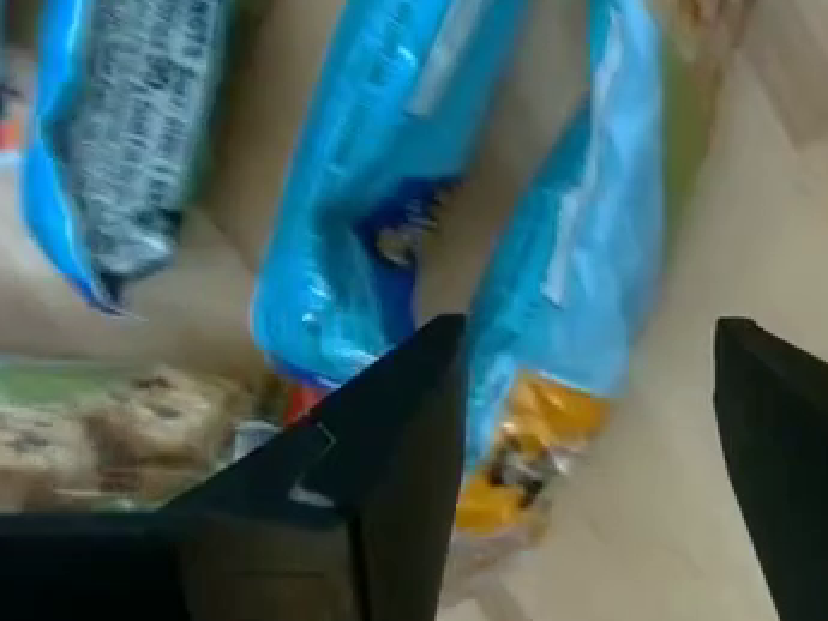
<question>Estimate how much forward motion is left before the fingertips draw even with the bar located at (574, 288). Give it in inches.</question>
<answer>0.2 inches</answer>
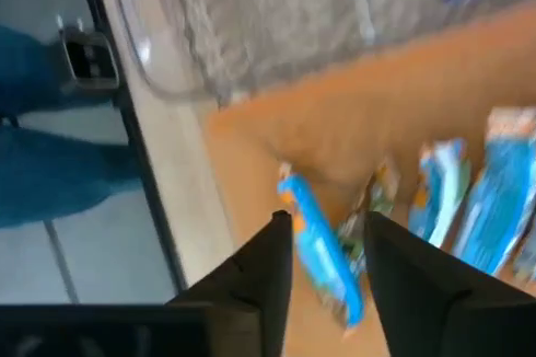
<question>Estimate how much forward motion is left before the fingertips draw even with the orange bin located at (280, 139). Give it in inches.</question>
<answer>7.1 inches</answer>
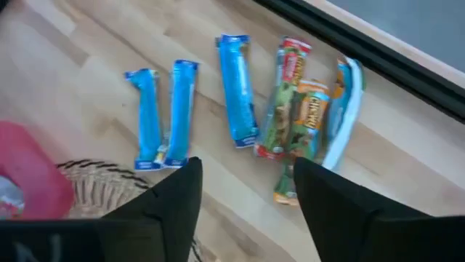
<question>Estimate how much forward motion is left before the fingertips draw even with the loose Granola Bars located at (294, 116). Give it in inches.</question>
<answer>5.5 inches</answer>
